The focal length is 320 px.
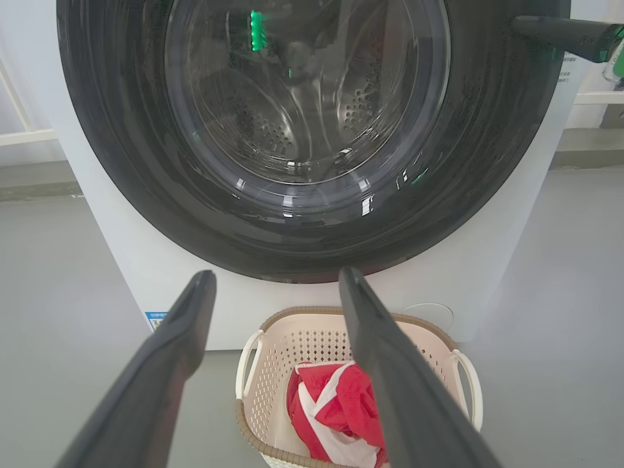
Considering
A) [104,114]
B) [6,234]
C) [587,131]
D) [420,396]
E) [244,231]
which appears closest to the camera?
[420,396]

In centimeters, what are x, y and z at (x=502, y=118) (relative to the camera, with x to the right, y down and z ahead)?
(18.7, -11.3, 32.8)

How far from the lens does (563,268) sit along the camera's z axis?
0.78m

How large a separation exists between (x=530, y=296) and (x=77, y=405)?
0.90 meters

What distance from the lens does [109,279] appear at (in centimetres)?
77.1

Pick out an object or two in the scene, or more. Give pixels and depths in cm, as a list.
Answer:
- washing machine door (120, 130): 31.3 cm
- white washing machine (167, 259): 45.2 cm

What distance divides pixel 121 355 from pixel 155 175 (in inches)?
17.11

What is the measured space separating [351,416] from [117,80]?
0.44 meters

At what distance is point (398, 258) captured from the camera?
425 mm

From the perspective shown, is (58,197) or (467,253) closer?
(467,253)

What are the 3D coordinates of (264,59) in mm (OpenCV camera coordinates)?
(-53, -197, 350)

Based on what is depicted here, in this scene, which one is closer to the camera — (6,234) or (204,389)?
(204,389)

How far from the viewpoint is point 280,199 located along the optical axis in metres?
0.43

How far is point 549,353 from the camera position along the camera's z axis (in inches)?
23.42

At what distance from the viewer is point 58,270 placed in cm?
80.1

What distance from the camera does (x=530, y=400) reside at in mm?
522

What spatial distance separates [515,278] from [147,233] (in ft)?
2.50

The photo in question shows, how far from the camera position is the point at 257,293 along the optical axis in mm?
500
